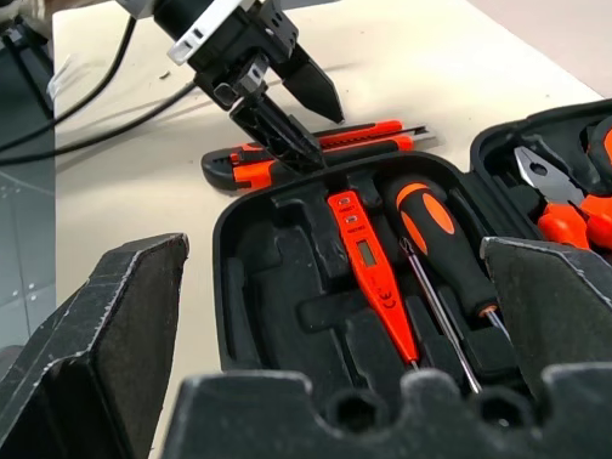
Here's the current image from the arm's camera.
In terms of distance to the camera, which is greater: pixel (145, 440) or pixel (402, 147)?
pixel (402, 147)
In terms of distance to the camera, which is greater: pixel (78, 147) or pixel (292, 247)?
pixel (78, 147)
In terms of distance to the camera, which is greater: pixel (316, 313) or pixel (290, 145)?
pixel (290, 145)
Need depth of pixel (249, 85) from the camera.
26.2 cm
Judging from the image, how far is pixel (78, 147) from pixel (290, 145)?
18.0 cm
